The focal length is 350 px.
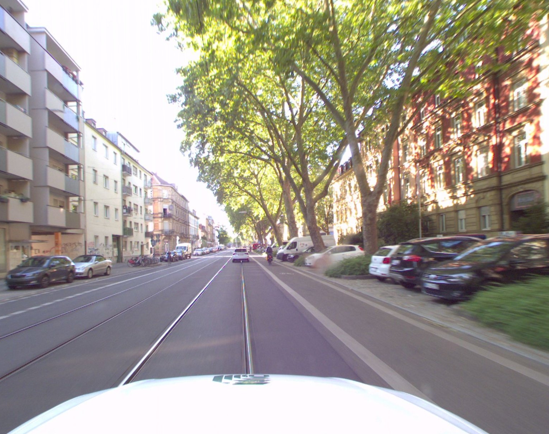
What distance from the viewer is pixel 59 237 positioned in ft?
88.9

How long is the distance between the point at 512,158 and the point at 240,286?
65.6 feet

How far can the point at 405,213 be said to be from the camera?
98.8 ft

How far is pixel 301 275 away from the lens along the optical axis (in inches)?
742

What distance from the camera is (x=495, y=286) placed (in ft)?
27.8

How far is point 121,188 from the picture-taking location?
42611 millimetres

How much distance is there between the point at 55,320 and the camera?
23.4 ft

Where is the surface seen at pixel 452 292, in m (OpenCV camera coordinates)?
(4.13, 1.80, 8.59)

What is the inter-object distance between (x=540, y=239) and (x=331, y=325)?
5.85 metres

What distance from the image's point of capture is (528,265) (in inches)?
341

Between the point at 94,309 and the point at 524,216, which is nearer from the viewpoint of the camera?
the point at 94,309

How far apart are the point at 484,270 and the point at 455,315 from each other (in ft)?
5.13

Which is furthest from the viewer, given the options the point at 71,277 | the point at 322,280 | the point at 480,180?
the point at 480,180

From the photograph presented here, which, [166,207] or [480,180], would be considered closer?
[480,180]

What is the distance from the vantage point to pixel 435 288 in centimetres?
894

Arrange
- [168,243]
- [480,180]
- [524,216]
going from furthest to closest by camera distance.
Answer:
[168,243], [480,180], [524,216]

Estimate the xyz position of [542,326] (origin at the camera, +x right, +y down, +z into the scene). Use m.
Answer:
(3.92, 1.63, 5.53)

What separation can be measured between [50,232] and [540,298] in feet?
97.5

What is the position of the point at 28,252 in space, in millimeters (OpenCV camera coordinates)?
(-17494, 2428, 22611)

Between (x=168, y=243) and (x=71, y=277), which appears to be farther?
(x=168, y=243)

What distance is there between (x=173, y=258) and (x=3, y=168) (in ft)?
85.4

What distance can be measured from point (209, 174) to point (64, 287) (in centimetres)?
2941

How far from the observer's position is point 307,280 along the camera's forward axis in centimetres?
1575
